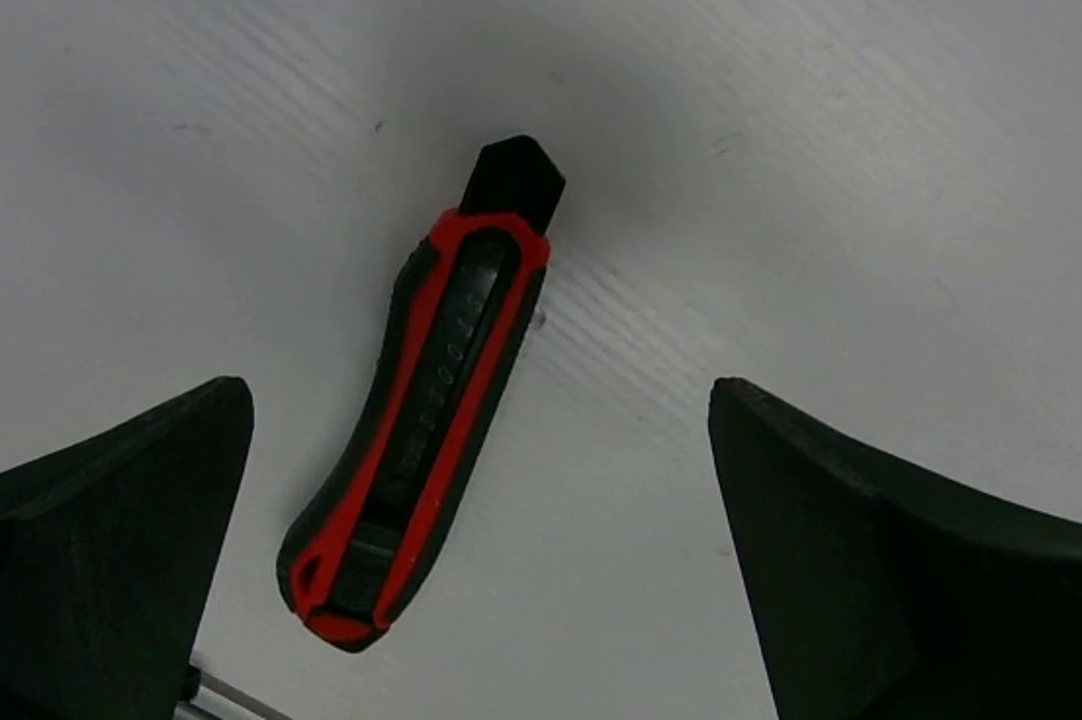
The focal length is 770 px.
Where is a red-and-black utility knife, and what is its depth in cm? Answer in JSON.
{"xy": [366, 540], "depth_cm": 20.3}
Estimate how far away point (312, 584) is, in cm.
21.0
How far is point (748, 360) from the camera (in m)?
0.20
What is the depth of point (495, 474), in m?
0.21
